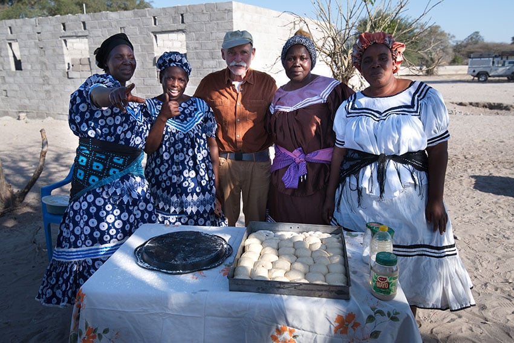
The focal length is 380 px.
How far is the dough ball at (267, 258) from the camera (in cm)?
171.7
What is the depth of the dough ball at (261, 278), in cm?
152.9
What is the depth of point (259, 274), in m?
1.57
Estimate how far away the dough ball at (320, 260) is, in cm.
168.8
